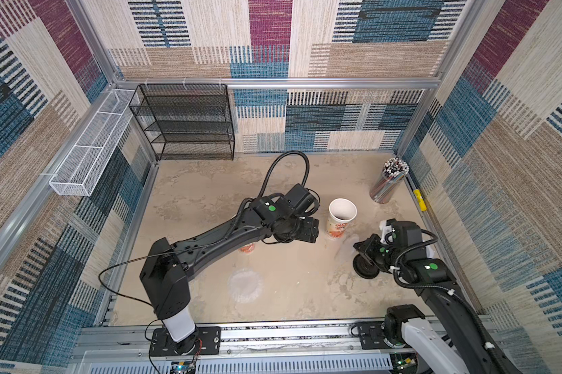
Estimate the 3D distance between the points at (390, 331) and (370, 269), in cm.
21.9
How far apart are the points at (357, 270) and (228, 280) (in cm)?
43.7
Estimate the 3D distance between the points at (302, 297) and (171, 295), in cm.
52.5
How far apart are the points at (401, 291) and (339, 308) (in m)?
0.221
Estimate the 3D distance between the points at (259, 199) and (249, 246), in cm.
32.9
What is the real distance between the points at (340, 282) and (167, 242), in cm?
62.2
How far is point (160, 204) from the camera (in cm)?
106.7
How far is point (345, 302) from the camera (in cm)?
82.2
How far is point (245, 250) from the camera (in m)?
0.878
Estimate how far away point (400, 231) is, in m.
0.628
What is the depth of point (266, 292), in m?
0.838
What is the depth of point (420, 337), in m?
0.594
